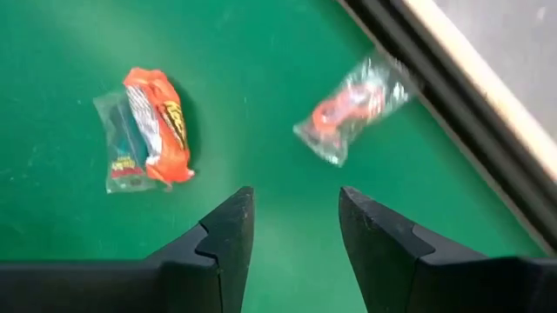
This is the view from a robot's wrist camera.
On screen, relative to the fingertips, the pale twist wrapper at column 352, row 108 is higher.
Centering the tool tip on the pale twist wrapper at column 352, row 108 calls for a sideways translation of 3.7 centimetres to the right.
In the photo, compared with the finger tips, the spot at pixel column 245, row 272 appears lower.
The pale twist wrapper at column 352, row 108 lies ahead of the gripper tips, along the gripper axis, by 8.1 centimetres.
